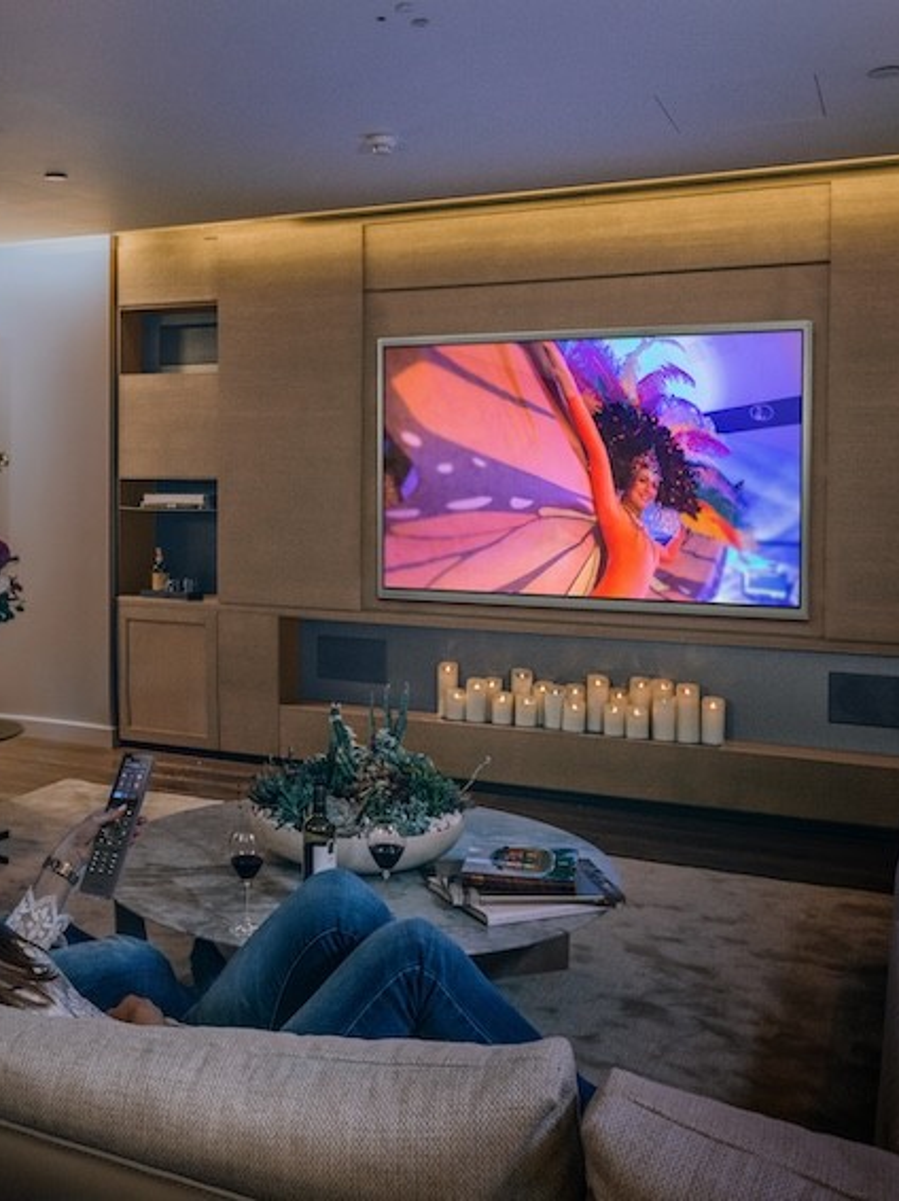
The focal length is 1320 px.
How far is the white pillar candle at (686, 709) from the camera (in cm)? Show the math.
Edge pixels: (688, 682), (686, 743)
Physical span parallel to the image plane ≈ 24.7 cm
Span in the image = sqrt((688 - 686)^2 + (743 - 682)^2) = 61 px
Distance from the camera = focal length * physical span / span in the image = 1320 * 24.7 / 61 = 534.5 cm
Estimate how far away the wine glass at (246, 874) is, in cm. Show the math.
Edge pixels: (245, 829), (245, 939)
Physical span parallel to the image plane ≈ 23.3 cm
Span in the image = 939 - 829 = 110 px
Distance from the camera = focal length * physical span / span in the image = 1320 * 23.3 / 110 = 279.6 cm
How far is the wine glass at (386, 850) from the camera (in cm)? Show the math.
Edge pixels: (383, 828), (383, 879)
Physical span parallel to the image plane ≈ 11.8 cm
Span in the image = 879 - 828 = 51 px
Distance from the camera = focal length * physical span / span in the image = 1320 * 11.8 / 51 = 305.4 cm
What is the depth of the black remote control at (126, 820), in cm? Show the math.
Edge pixels: (143, 752), (94, 896)
Physical span parallel to the image plane ≈ 29.4 cm
Span in the image = sqrt((143 - 94)^2 + (896 - 752)^2) = 152 px
Distance from the camera = focal length * physical span / span in the image = 1320 * 29.4 / 152 = 255.3 cm
